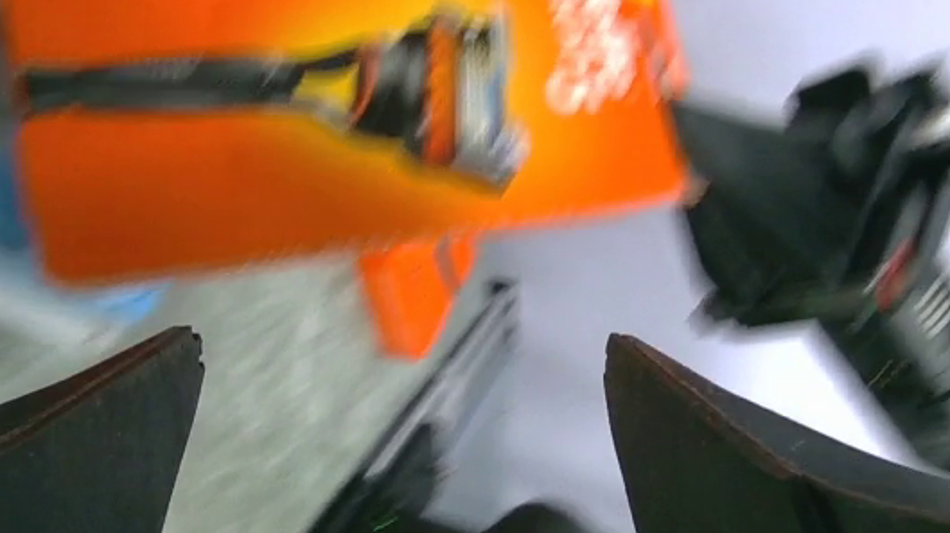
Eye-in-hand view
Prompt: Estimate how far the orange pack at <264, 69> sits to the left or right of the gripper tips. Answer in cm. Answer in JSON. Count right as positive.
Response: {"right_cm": -3.3}

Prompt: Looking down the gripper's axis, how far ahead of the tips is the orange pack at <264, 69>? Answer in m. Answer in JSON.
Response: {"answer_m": 0.057}

